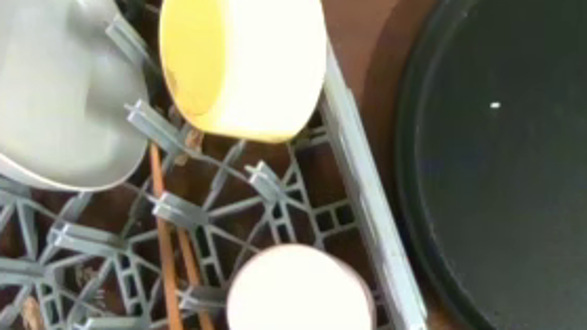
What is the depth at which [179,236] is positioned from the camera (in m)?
0.447

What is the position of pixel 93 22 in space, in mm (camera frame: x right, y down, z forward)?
(-126, -93, 471)

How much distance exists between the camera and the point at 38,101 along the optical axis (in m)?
0.403

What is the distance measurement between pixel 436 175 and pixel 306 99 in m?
0.124

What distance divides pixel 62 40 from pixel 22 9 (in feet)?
0.104

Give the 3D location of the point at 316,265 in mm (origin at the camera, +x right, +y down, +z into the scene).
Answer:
(12, 47, 324)

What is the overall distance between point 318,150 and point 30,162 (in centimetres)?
17.4

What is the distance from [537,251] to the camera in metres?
0.431

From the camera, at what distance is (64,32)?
45.4 centimetres

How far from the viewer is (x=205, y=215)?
44.4cm

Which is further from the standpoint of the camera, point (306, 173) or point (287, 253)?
point (306, 173)

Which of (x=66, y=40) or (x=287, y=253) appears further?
(x=66, y=40)

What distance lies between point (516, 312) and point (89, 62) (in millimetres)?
316

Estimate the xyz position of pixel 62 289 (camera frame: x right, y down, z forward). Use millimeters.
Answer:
(-140, 77, 451)

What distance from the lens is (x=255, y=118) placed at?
0.377 metres

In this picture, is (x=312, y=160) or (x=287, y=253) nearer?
(x=287, y=253)

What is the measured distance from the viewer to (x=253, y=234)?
44.3 cm

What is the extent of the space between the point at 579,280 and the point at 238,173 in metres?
0.232

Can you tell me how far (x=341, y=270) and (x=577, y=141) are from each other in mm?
214

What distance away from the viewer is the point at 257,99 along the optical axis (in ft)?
1.214

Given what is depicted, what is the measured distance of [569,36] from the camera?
0.457 m
